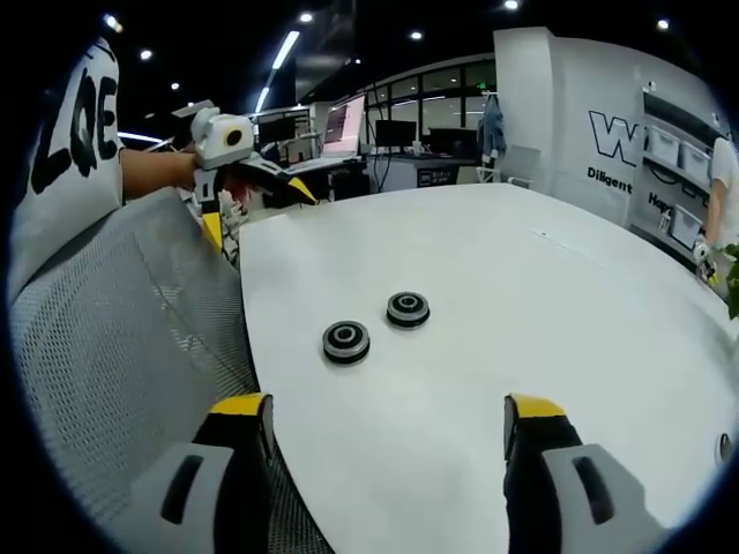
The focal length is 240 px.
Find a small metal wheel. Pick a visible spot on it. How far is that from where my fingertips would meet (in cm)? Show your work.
Where the fingertips would meet: pixel (387, 394), depth ≈ 12.5 cm
Small metal wheel: pixel (348, 337), depth ≈ 21.2 cm
Forward = object depth − fingertip depth = 21.2 − 12.5 = 8.7 cm
Right of the fingertips ≈ -3.2 cm
Down from the fingertips ≈ -1.3 cm
Distance = √(forward² + right² + down²) = √(8.7² + (-3.2)² + (-1.3)²) = 9.4 cm
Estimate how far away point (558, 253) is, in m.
0.390
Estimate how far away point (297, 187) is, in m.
0.288
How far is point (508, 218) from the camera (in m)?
0.556
